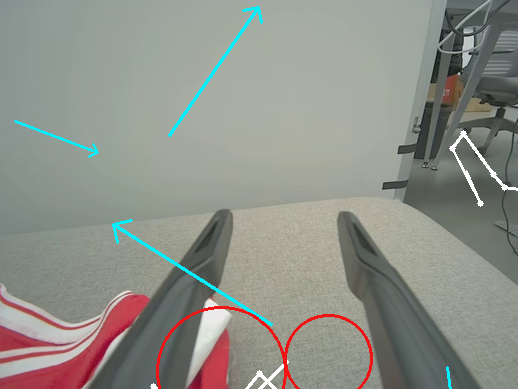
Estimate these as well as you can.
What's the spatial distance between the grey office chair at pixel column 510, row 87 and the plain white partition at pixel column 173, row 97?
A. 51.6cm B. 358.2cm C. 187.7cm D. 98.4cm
C
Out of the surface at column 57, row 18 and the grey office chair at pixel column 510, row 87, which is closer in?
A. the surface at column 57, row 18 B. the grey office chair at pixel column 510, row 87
A
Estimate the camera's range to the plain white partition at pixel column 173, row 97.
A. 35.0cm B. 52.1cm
B
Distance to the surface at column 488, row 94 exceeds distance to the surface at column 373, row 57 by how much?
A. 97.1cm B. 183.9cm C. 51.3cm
A
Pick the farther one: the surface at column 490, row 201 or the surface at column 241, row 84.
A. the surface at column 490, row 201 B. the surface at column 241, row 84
A
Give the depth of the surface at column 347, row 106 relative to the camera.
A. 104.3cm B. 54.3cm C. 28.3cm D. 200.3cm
B
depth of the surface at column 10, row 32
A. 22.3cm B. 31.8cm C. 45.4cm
C
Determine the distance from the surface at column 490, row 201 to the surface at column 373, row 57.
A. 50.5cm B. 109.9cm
B
